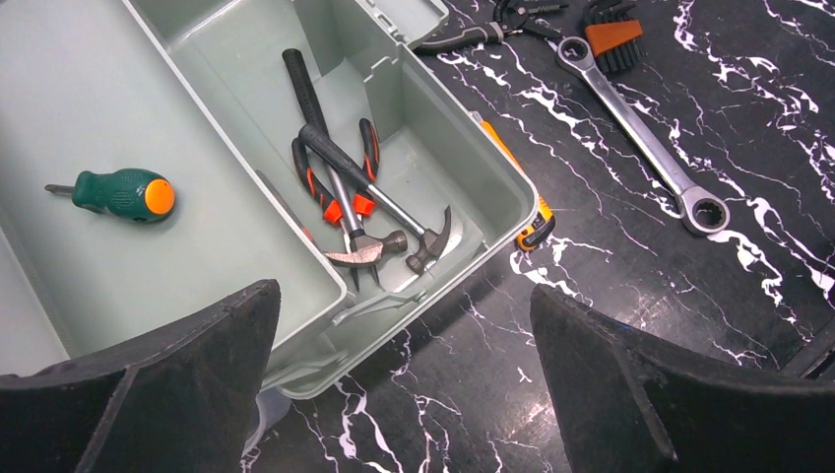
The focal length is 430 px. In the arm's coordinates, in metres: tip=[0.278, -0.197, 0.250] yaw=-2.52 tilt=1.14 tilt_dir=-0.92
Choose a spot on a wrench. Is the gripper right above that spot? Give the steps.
Wrench: at (705, 217)
Spot straight below the gripper: (418, 319)
Offset right in the image: about 0.256 m
Offset up in the image: about 0.097 m
Image right, in the arm's axes = (cos(yaw), sin(yaw)) = (cos(-2.52), sin(-2.52)) = (-0.813, -0.582)
Image up, in the arm's axes = (-sin(yaw), cos(yaw)) = (0.582, -0.813)
Move = offset right * image right + offset up * image up = 0.256 * (-0.813, -0.582) + 0.097 * (0.582, -0.813) = (-0.152, -0.228) m
New position = tip + move = (0.278, -0.197) + (-0.152, -0.228) = (0.126, -0.425) m
Length of the move = sqrt((-0.152)^2 + (-0.228)^2) = 0.274 m
Lined up (within 0.02 m)? 0.274 >= 0.02, so no
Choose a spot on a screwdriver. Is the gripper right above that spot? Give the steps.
Screwdriver: at (129, 192)
Spot straight below the gripper: (418, 319)
Offset right in the image: about -0.175 m
Offset up in the image: about 0.073 m
Image right, in the arm's axes = (cos(yaw), sin(yaw)) = (cos(-2.52), sin(-2.52)) = (-0.813, -0.582)
Image up, in the arm's axes = (-sin(yaw), cos(yaw)) = (0.582, -0.813)
Move = offset right * image right + offset up * image up = -0.175 * (-0.813, -0.582) + 0.073 * (0.582, -0.813) = (0.185, 0.043) m
New position = tip + move = (0.278, -0.197) + (0.185, 0.043) = (0.463, -0.154) m
Length of the move = sqrt(0.185^2 + 0.043^2) = 0.190 m
Lined up (within 0.02 m)? 0.190 >= 0.02, so no
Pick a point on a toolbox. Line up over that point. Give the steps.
Toolbox: at (146, 81)
Spot straight below the gripper: (418, 319)
Offset right in the image: about -0.196 m
Offset up in the image: about 0.168 m
Image right, in the arm's axes = (cos(yaw), sin(yaw)) = (cos(-2.52), sin(-2.52)) = (-0.813, -0.582)
Image up, in the arm's axes = (-sin(yaw), cos(yaw)) = (0.582, -0.813)
Move = offset right * image right + offset up * image up = -0.196 * (-0.813, -0.582) + 0.168 * (0.582, -0.813) = (0.257, -0.023) m
New position = tip + move = (0.278, -0.197) + (0.257, -0.023) = (0.535, -0.220) m
Length of the move = sqrt(0.257^2 + (-0.023)^2) = 0.258 m
Lined up before moving (within 0.02 m)? 0.258 >= 0.02, so no
